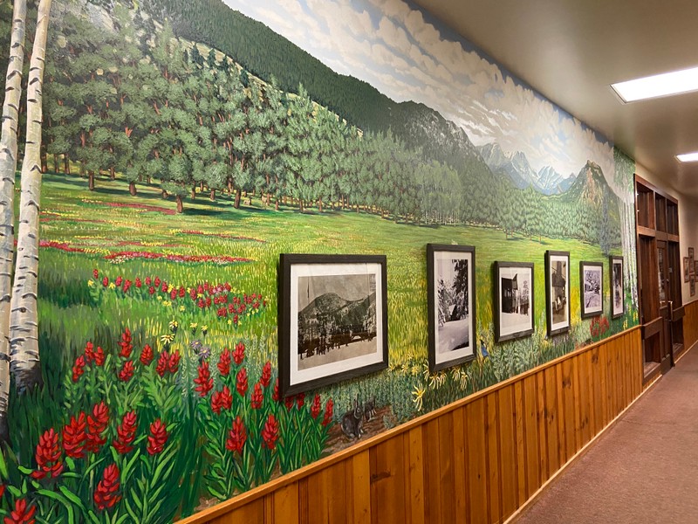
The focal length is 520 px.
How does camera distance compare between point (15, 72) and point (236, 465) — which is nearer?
point (15, 72)

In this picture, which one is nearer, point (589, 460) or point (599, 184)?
point (589, 460)

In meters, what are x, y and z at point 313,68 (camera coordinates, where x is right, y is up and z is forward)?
(-0.13, 0.69, 1.86)

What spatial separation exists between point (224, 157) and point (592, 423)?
406 centimetres

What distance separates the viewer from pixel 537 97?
364cm

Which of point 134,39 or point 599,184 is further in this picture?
point 599,184

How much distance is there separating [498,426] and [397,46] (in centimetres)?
210

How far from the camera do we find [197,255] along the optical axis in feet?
4.76

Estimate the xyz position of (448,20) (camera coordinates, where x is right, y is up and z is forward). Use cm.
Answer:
(49, 120, 261)

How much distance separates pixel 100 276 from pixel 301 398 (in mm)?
796

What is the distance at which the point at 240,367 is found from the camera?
1549mm

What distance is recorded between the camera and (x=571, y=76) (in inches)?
133

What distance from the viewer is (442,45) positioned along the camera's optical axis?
261 cm

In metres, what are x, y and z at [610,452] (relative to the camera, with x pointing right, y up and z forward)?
(2.11, -1.54, 4.22)

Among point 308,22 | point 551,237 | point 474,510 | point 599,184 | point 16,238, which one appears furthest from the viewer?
point 599,184

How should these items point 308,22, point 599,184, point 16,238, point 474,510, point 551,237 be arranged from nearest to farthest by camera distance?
point 16,238
point 308,22
point 474,510
point 551,237
point 599,184

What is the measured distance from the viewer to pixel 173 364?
4.51ft

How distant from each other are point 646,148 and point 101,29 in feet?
18.3

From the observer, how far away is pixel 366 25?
2125 millimetres

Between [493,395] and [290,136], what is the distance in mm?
1921

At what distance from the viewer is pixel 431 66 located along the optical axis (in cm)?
252

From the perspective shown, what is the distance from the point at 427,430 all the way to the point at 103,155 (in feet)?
5.86

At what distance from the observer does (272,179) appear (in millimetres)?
1696
